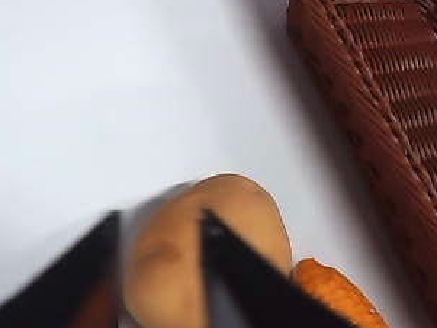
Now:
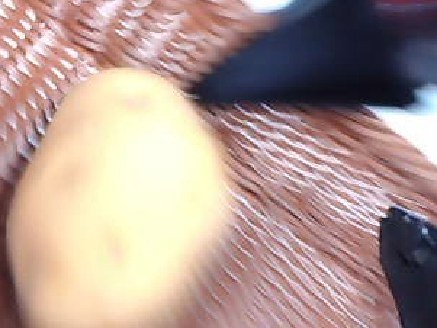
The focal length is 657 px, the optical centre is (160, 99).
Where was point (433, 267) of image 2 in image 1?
on the gripper
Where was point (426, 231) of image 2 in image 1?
on the gripper
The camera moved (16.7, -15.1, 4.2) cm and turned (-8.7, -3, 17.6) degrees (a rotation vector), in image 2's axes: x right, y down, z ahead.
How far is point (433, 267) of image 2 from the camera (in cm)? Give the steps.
Match in image 1: it moves with the camera, so can't triangulate
Estimated depth ≈ 9.5 cm
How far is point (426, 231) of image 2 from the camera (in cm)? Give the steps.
Match in image 1: it moves with the camera, so can't triangulate
Estimated depth ≈ 10.0 cm
